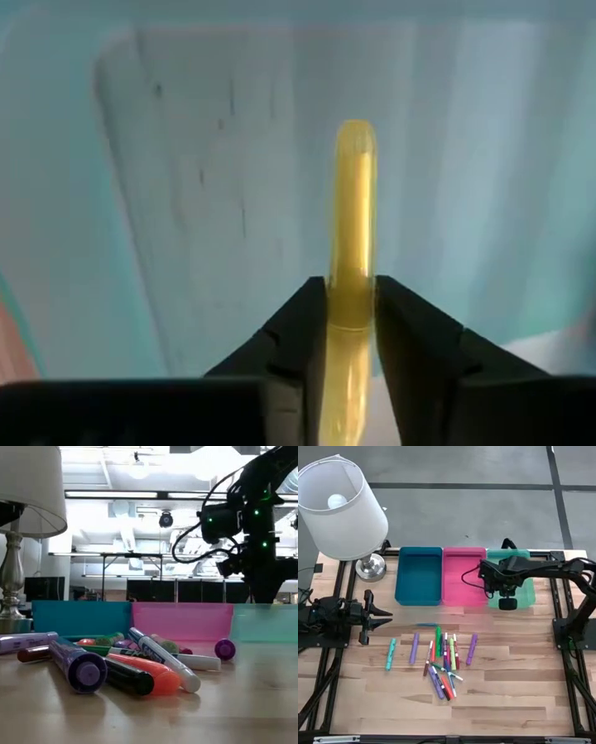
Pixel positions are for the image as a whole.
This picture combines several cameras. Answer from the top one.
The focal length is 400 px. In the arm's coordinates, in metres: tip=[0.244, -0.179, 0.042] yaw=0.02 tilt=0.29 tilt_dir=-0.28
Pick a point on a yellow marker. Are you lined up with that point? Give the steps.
Yellow marker: at (353, 197)
Going straight down, the gripper lands at: (306, 214)
Gap right in the image ≈ -0.003 m
Gap up in the image ≈ 0.029 m
Image right, in the arm's axes = (cos(yaw), sin(yaw)) = (cos(0.02), sin(0.02)) = (1.000, 0.020)
Image up, in the arm's axes = (-sin(yaw), cos(yaw)) = (-0.020, 1.000)
Move = gap right × image right + gap up × image up = -0.003 × (1.000, 0.020) + 0.029 × (-0.020, 1.000) = (-0.004, 0.029) m
Goal = tip + move = (0.244, -0.179) + (-0.004, 0.029) = (0.240, -0.150) m
Length of the move = √((-0.004)² + 0.029²) = 0.029 m
Lined up (within 0.02 m)? 0.029 ≥ 0.02, so no
